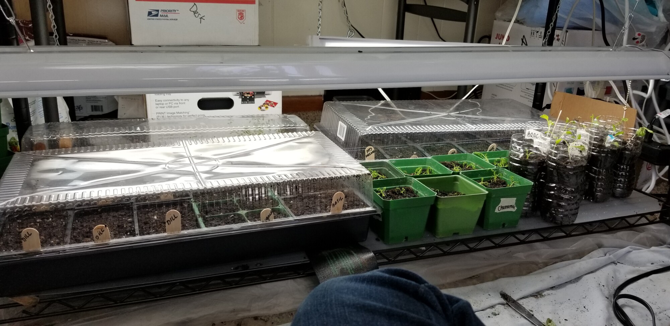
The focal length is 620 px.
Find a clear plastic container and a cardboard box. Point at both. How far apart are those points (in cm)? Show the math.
Clear plastic container: pixel (154, 130), depth ≈ 114.2 cm
Cardboard box: pixel (211, 104), depth ≈ 158.9 cm
Difference across the image ≈ 9.2 cm
Depth difference = 158.9 - 114.2 = 44.7 cm
Distance = √(difference across the image² + depth difference²) = √(9.2² + 44.7²) = 45.6 cm
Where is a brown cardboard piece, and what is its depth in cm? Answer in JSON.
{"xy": [587, 108], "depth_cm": 129.9}
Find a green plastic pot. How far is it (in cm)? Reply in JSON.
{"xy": [501, 198], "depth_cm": 102.9}
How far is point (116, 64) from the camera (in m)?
0.712
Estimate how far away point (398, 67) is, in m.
0.793
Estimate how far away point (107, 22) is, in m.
1.698
